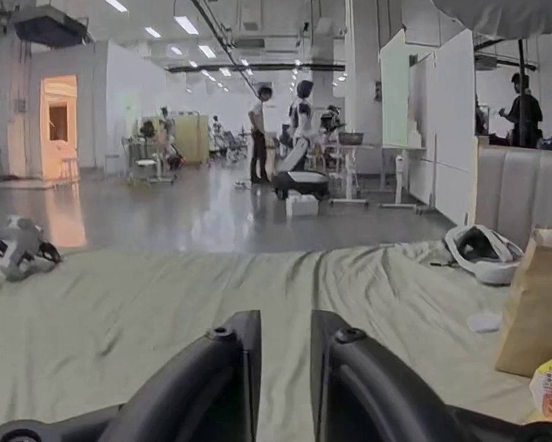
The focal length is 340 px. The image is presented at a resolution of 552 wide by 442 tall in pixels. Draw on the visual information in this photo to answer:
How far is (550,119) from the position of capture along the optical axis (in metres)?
5.679

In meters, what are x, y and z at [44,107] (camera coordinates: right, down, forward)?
(-5.214, -2.350, 6.078)

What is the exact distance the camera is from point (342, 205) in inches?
161.01

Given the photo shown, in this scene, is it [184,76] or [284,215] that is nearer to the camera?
[284,215]

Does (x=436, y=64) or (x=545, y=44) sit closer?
(x=436, y=64)

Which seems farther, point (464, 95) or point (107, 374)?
point (464, 95)

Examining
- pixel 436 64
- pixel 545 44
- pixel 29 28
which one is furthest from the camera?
pixel 545 44

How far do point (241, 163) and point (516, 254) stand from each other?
21.373ft

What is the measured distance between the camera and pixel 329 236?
2969 mm

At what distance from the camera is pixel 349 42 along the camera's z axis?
5.597 metres

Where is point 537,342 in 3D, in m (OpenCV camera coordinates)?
(0.414, 0.211, 0.416)

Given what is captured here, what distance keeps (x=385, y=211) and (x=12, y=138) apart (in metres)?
7.361

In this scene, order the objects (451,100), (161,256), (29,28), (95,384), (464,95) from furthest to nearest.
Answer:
(29,28) → (451,100) → (464,95) → (161,256) → (95,384)

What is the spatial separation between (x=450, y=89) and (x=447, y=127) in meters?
0.379

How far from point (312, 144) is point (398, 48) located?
5.520ft

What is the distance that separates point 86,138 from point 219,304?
709.0 cm

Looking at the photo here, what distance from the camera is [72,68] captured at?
6023 mm

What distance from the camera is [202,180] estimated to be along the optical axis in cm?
607.8

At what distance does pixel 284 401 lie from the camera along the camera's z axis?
1.564ft

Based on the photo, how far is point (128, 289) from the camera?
829mm

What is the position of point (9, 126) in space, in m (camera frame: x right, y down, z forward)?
(-5.717, -1.798, 5.524)

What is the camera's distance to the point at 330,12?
628.8 centimetres

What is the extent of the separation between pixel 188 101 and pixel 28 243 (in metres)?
6.979
